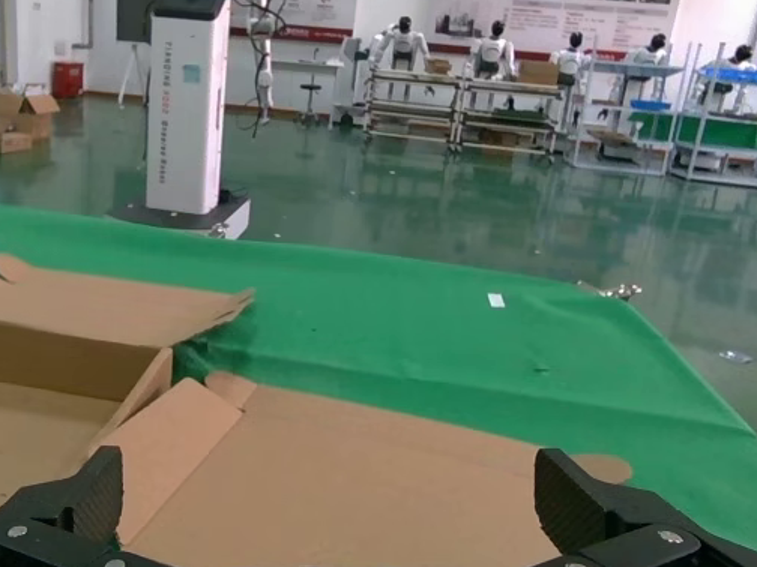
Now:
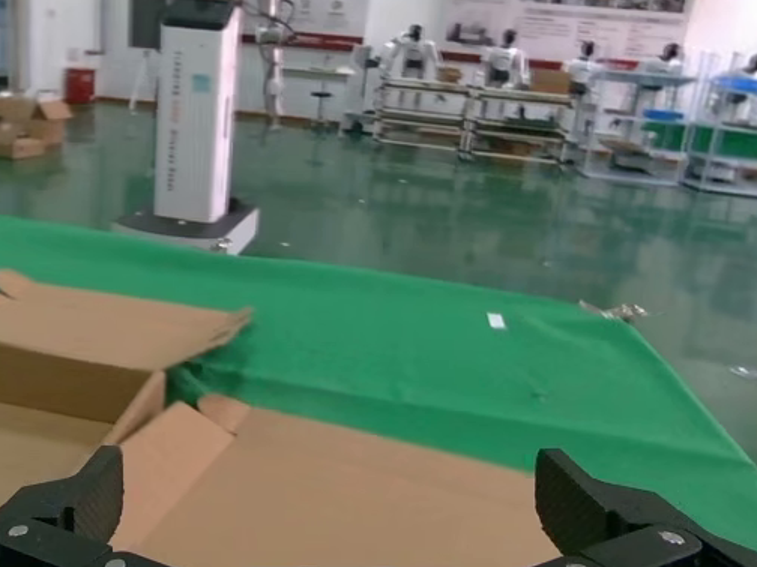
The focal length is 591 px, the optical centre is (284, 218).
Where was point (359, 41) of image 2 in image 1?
[348, 33]
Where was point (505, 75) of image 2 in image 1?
[494, 67]
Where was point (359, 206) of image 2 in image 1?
[350, 197]
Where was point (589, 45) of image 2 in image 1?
[577, 36]
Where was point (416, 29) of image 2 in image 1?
[405, 21]
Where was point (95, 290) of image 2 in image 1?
[94, 274]
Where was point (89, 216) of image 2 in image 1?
[79, 210]
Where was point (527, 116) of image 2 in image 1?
[516, 107]
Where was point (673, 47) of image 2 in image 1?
[660, 37]
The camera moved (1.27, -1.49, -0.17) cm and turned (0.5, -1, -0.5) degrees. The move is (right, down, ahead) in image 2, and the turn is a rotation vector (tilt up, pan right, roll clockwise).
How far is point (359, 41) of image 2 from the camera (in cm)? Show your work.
In image 1: (348, 33)
Lens distortion: small
Corrected for the turn = (348, 33) rotated by (-0.5, 1, 0.5) degrees = (360, 39)
Disparity in y = 39 - 41 = -2 px, too small to triangulate
Depth by eye ≈ 626.8 cm
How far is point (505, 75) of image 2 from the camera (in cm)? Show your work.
In image 1: (494, 67)
Lens distortion: small
Corrected for the turn = (494, 67) rotated by (-0.5, 1, 0.5) degrees = (507, 73)
Disparity in x = 507 - 505 = 2 px, too small to triangulate
Depth by eye ≈ 558.8 cm
